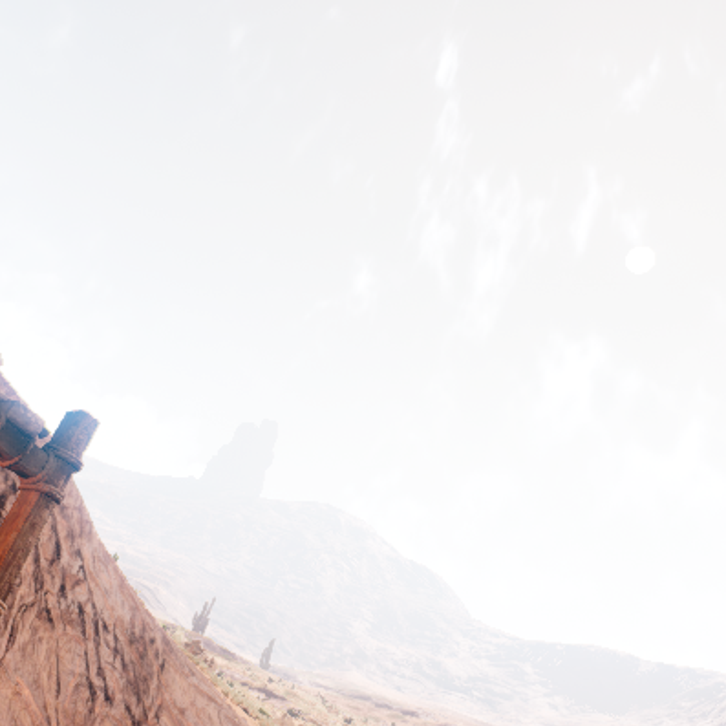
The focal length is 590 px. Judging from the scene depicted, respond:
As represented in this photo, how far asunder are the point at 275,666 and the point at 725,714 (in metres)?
57.2

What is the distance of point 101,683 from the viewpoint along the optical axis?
23.3 feet

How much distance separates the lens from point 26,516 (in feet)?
13.9

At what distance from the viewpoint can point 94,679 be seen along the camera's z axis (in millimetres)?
7042

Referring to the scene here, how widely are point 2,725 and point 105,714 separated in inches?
61.3

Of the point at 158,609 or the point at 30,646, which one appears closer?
the point at 30,646

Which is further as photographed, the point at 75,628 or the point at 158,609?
the point at 158,609

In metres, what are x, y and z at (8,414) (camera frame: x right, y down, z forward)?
(-2.61, 0.40, 4.19)

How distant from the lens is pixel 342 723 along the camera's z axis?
109ft

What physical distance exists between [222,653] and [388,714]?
17433 mm

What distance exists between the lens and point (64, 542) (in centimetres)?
809

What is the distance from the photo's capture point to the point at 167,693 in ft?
26.6

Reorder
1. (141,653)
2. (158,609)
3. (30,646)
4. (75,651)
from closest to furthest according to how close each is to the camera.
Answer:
(30,646)
(75,651)
(141,653)
(158,609)

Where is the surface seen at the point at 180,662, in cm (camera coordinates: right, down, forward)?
(-308, 508, 926)

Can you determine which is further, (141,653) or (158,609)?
(158,609)

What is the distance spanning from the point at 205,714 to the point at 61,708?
2.89 metres

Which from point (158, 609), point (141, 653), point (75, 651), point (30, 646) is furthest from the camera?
point (158, 609)

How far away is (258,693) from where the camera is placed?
35.4 metres

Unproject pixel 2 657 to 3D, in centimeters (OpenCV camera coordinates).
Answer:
(-398, 327, 603)

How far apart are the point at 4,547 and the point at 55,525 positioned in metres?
4.52

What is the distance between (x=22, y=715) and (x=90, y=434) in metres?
3.59

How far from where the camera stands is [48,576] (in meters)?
7.45

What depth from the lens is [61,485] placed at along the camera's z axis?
14.8 ft
